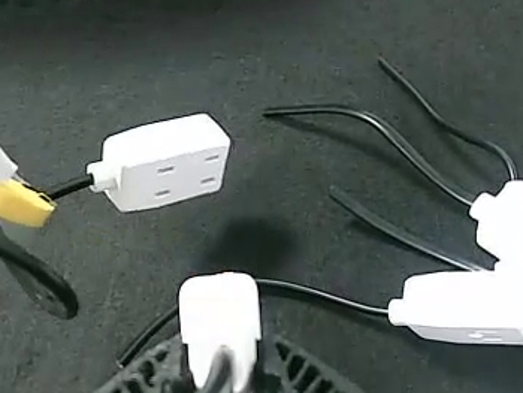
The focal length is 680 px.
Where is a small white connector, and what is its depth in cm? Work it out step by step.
Location: (159, 165)
Opposite edges: (92, 181), (229, 147)
Span in the image = √((229 - 92)² + (181 - 147)²) = 141 px
True span ≈ 5.8 cm
Distance = focal length · true span / span in the image = 680 · 5.8 / 141 = 28.0 cm
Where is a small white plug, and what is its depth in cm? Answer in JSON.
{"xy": [501, 307], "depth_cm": 24.4}
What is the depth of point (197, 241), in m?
0.317
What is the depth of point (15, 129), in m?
0.391
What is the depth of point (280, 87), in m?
0.355
